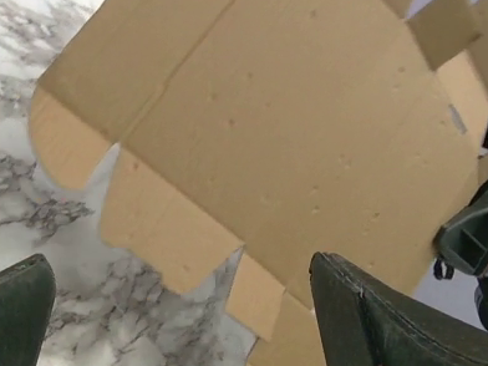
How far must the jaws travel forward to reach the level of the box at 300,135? Approximately 122 mm.
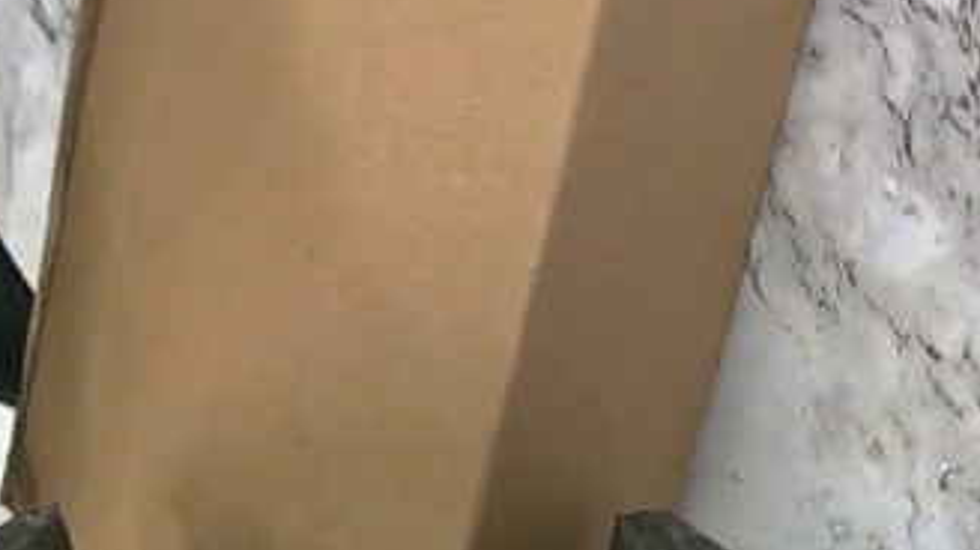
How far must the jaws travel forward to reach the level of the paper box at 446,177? Approximately 24 mm.
